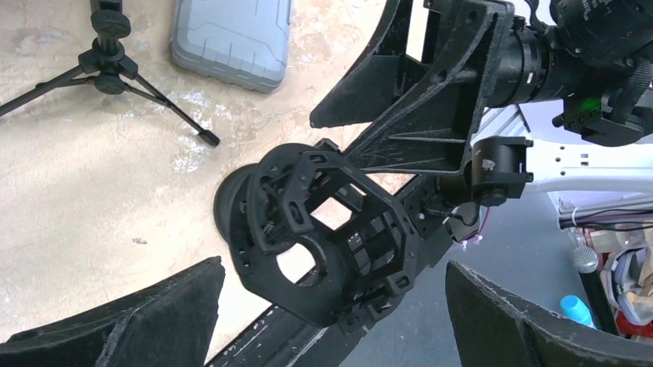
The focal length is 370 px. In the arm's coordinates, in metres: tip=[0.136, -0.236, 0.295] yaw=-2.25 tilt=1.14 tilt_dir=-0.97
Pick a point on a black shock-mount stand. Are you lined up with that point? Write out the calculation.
Black shock-mount stand: at (104, 59)
Where the gripper would land, going straight down: (201, 278)
Error right in the image: about -0.106 m
Error up in the image: about 0.176 m
Image right, in the arm's axes = (cos(yaw), sin(yaw)) = (cos(-2.25), sin(-2.25)) = (-0.628, -0.778)
Image up, in the arm's axes = (-sin(yaw), cos(yaw)) = (0.778, -0.628)
Move = error right * image right + error up * image up = -0.106 * (-0.628, -0.778) + 0.176 * (0.778, -0.628) = (0.203, -0.028) m
New position = tip + move = (0.136, -0.236) + (0.203, -0.028) = (0.339, -0.264) m
Distance to move = sqrt(0.203^2 + (-0.028)^2) = 0.205 m
Lined up (within 0.02 m)? 0.205 >= 0.02, so no
